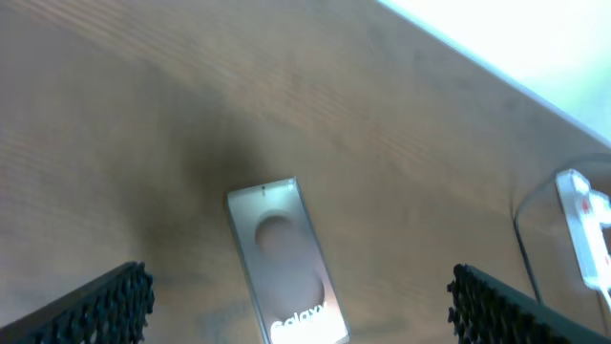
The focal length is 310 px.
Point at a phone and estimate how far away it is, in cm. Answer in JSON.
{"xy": [300, 314], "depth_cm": 27.8}
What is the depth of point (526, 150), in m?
0.59
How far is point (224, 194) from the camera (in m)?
0.29
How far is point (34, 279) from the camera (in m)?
0.21
